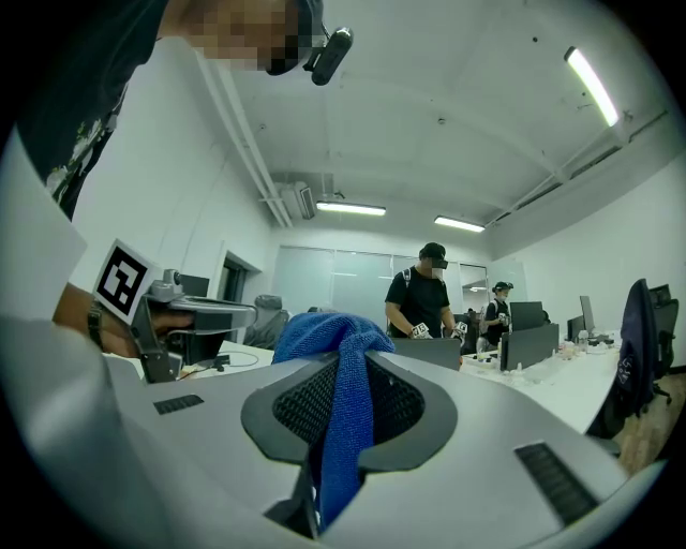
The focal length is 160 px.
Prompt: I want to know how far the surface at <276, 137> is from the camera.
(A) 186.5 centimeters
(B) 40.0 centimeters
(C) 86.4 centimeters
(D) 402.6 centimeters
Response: A

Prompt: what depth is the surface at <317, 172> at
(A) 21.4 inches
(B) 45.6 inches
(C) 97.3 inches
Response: C

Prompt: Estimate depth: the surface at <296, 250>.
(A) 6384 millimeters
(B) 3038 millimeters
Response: B

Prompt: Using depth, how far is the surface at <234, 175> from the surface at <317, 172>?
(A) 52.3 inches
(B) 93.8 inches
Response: A

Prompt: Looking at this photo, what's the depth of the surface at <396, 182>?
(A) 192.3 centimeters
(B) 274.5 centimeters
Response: B

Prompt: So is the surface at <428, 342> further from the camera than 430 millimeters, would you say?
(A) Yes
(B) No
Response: A

